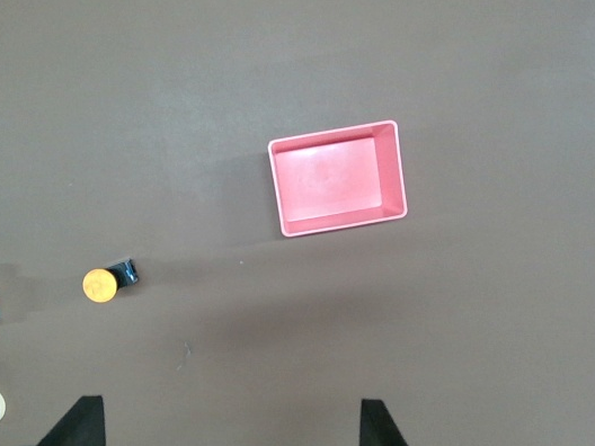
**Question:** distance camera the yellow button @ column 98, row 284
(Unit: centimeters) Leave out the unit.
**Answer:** 49

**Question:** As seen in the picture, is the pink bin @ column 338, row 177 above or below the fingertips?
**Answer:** above

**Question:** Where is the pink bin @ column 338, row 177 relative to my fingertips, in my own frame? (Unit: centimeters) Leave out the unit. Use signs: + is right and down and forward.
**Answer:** (11, -11, 40)

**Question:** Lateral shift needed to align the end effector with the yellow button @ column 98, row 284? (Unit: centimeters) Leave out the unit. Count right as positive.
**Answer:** -17

